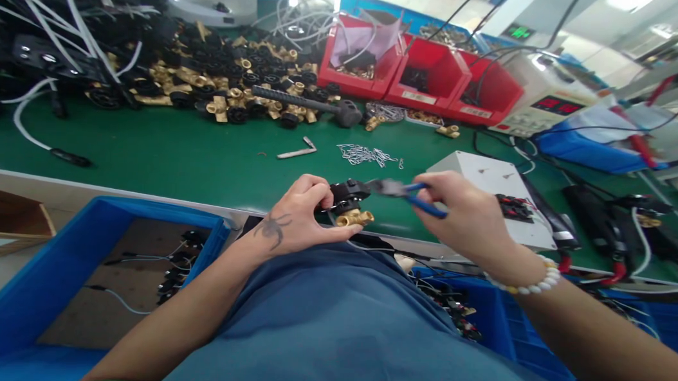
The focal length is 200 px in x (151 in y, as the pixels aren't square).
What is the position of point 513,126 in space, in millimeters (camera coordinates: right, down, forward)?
(444, -219, 590)

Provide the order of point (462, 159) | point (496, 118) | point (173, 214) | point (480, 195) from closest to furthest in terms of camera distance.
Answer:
point (480, 195), point (462, 159), point (496, 118), point (173, 214)

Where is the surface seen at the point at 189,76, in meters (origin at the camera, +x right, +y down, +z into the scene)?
(-0.235, -0.239, 0.300)

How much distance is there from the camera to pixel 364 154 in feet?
1.332

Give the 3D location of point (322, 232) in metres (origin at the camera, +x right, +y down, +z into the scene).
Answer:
(-0.018, 0.058, 0.211)

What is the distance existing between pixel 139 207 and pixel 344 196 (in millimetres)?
790

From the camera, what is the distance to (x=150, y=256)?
0.713m

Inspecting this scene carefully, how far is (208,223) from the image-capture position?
69.9 centimetres

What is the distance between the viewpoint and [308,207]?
0.211 m

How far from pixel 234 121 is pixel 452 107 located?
49.4 cm

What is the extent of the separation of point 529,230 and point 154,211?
94.4 centimetres

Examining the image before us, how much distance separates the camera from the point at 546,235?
319 mm

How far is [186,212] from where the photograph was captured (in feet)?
2.119

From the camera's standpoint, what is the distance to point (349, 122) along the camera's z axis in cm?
41.7

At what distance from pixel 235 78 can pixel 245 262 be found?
44.6 cm

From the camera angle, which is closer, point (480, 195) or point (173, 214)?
point (480, 195)

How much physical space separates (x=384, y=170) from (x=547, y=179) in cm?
43.0

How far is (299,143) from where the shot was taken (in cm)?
37.3

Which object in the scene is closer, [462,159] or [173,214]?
[462,159]

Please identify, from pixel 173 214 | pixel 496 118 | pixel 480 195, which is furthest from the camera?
pixel 173 214

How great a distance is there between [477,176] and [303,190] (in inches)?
11.25

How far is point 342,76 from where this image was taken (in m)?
0.446
